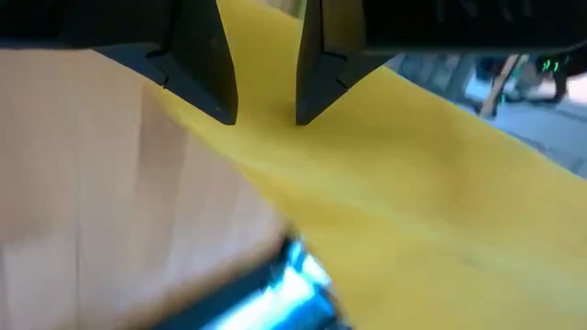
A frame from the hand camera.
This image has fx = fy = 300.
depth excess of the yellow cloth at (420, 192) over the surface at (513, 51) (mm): 90
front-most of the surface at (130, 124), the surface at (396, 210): surface at (396, 210)
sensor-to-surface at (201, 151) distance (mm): 322
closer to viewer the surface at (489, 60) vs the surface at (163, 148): surface at (163, 148)
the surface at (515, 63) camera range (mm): 2434
